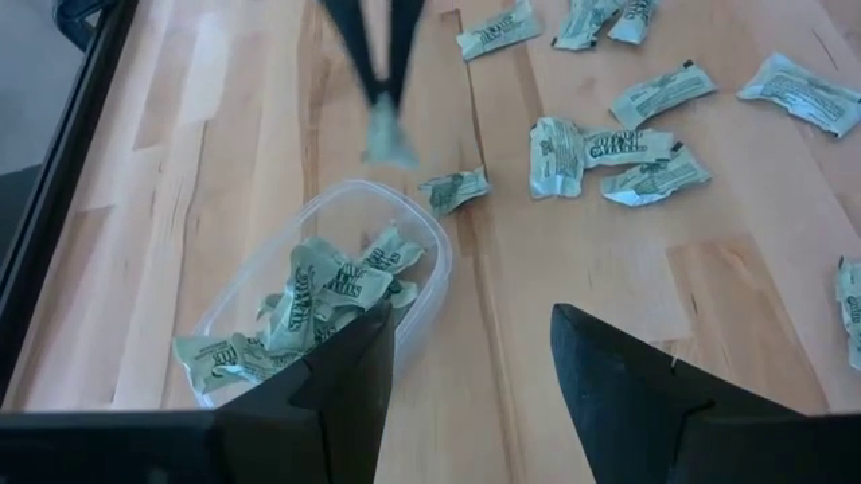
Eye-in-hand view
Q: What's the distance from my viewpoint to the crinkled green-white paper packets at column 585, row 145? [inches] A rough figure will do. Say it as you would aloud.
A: ten inches
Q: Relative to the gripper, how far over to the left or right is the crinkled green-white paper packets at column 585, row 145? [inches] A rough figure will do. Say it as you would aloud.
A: right by three inches
